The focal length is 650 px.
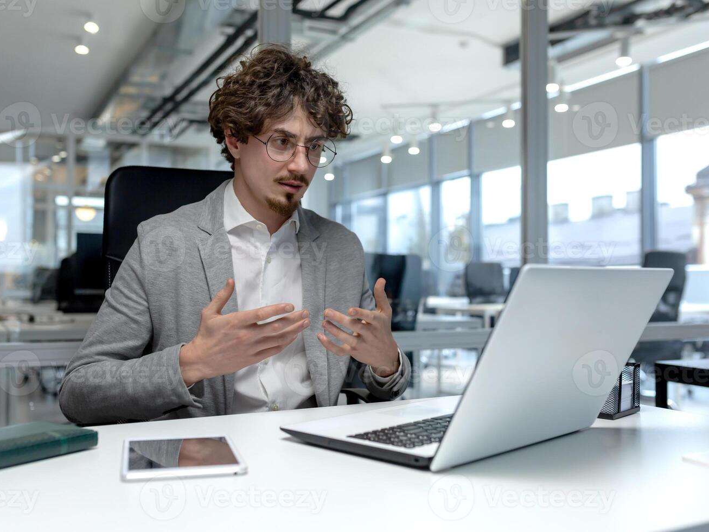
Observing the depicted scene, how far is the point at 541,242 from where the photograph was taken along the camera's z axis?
2.98m

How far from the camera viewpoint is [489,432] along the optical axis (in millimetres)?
764

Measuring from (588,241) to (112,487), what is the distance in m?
2.89

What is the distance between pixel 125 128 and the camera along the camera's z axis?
2.38 metres

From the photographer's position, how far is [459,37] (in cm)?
291

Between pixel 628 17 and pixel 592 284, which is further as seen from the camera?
pixel 628 17

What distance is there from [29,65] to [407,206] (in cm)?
156

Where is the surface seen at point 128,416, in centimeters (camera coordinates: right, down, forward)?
(-43, 29, 123)

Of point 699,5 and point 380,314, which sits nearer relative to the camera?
point 380,314

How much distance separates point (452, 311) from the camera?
2.91m

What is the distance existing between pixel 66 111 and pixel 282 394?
1.46 meters

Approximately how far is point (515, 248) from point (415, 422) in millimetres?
2191

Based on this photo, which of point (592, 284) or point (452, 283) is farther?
point (452, 283)

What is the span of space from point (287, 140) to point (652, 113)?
249 cm

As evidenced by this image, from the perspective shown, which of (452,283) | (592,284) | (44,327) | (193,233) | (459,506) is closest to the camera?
(459,506)

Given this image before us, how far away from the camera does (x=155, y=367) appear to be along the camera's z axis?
1.15 metres

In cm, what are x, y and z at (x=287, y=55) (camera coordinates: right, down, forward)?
(-18, -56, 173)

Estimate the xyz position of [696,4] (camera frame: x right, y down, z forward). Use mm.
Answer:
(1711, -1308, 3263)

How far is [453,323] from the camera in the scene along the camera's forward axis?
2.89m

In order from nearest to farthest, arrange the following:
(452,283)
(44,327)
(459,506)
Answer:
(459,506) < (44,327) < (452,283)

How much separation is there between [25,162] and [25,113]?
0.18 m

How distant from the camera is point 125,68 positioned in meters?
2.40

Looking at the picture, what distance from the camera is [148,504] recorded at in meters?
0.63
